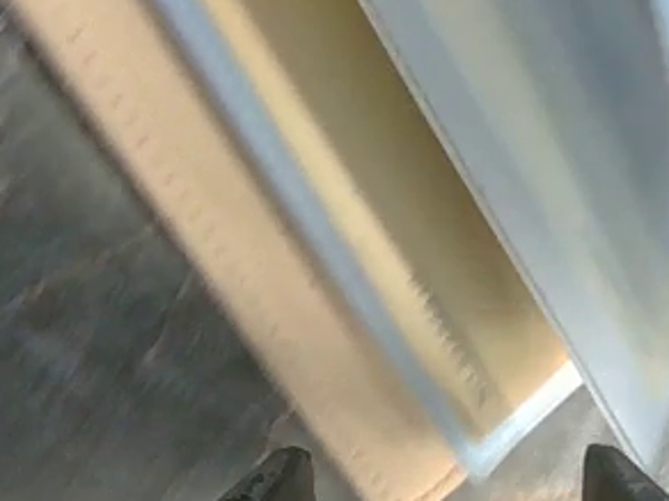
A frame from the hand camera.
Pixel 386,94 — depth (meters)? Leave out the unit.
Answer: 0.141
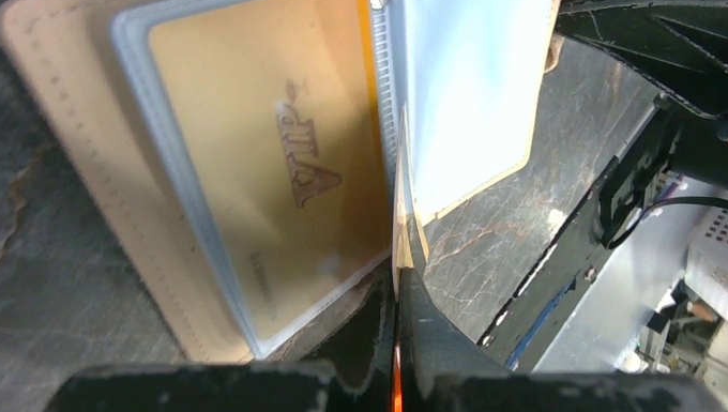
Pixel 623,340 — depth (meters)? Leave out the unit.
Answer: 0.603
